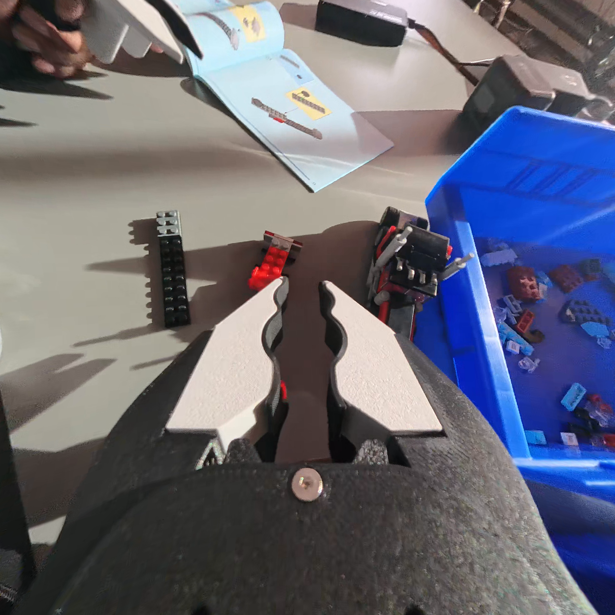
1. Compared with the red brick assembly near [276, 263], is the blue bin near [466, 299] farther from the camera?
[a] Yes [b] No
[b]
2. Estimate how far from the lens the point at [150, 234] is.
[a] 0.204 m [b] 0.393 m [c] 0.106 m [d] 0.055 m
[a]
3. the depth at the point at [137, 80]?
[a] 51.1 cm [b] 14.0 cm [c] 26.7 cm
[c]
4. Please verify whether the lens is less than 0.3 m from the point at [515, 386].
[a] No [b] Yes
[b]
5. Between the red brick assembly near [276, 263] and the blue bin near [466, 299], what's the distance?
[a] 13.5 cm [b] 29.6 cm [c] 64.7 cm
[a]
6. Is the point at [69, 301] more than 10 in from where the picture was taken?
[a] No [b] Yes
[a]
